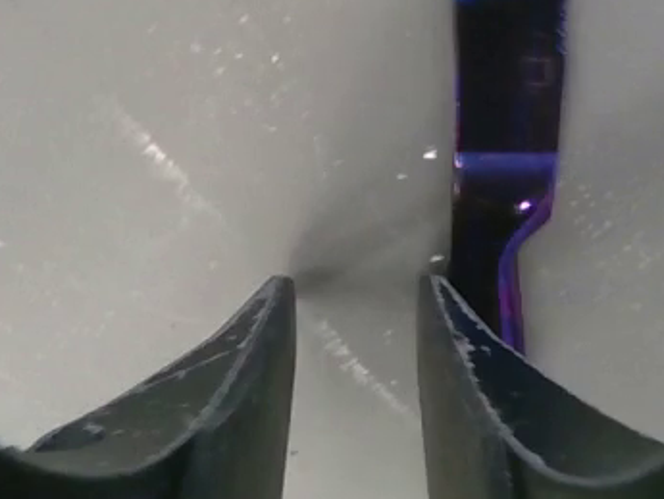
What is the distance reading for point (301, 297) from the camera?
0.156m

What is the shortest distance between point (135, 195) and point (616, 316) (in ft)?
0.322

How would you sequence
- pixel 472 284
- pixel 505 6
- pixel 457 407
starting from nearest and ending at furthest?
pixel 457 407 → pixel 505 6 → pixel 472 284

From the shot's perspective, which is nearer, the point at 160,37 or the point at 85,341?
the point at 160,37

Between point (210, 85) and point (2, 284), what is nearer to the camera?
point (210, 85)

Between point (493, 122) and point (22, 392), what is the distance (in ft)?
0.396

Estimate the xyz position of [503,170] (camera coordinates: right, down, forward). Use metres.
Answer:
(0.032, -0.015, 0.138)

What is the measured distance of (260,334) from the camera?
111mm

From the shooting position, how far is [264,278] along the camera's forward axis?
15.5cm

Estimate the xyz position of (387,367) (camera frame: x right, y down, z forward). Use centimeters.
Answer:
(1.2, 2.4, 16.0)

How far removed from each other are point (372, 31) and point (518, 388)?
0.070 metres

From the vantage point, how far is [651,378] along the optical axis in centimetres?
15.2

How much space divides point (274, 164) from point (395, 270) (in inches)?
1.25

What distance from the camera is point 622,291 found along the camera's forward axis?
0.145 metres

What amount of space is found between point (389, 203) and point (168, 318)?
2.14 inches

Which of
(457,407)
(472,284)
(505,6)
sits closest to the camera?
(457,407)

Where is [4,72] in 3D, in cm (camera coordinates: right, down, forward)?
(-6.2, -3.4, 14.5)

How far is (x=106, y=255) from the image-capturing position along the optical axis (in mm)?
158

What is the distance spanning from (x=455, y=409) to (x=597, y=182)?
6.6 centimetres

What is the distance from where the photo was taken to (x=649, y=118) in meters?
0.130

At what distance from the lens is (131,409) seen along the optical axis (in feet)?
0.281

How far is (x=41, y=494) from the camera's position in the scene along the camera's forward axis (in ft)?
0.132

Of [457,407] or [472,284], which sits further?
[472,284]
